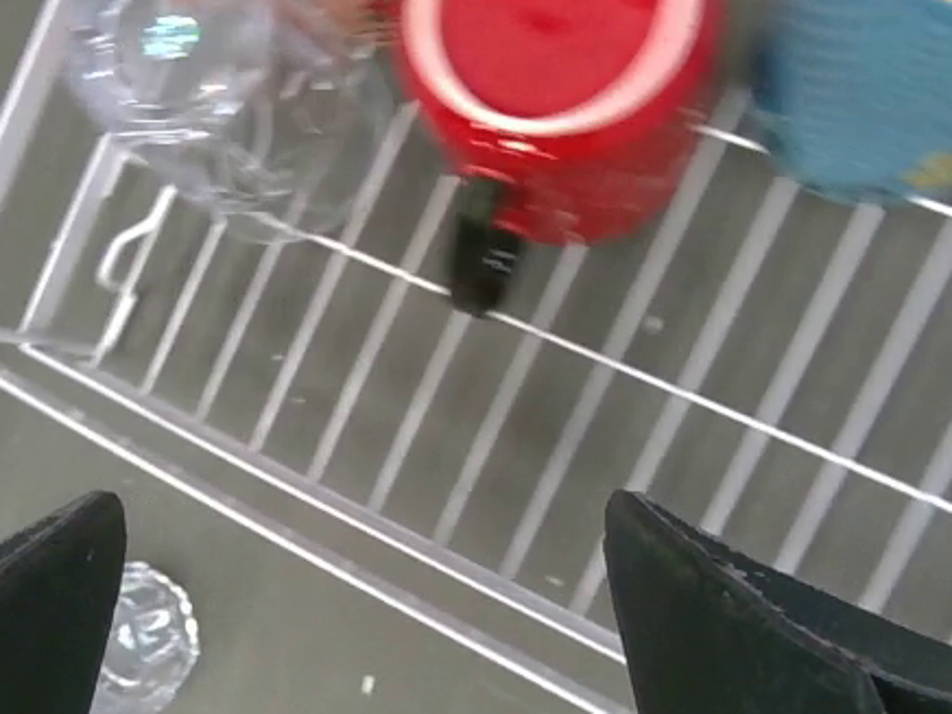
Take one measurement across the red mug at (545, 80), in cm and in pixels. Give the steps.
Real size ≈ 7.4 cm
Opposite edges: (421, 109), (715, 42)
Size in the image = √((715 - 421)² + (109 - 42)²) = 302 px
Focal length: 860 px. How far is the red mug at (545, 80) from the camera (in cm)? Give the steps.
Depth = focal length × real size / size in the image = 860 × 7.4 / 302 = 21.1 cm
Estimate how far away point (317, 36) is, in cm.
26.6
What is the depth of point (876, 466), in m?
0.304
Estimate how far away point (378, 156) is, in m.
0.360
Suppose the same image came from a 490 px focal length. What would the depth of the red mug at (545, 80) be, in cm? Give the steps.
Depth = focal length × real size / size in the image = 490 × 7.4 / 302 = 12.0 cm
